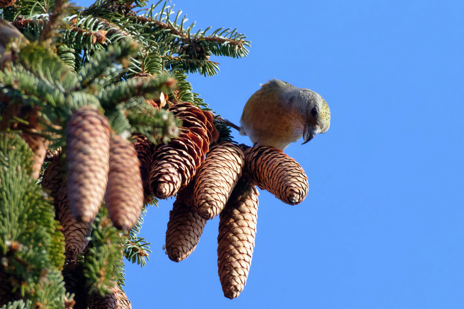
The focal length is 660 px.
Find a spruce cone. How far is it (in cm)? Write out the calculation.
Pixel: (237, 238)
Edge pixels: (228, 297), (243, 178)
Size in pixels = sqrt((243 - 228)**2 + (297 - 178)**2) = 120 px
Actual size ~ 11.0 cm
Depth = focal length * actual size / size in pixels = 660 * 11.0 / 120 = 60.5 cm
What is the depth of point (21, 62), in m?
0.44
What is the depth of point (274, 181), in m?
0.58
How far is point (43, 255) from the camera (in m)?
0.43
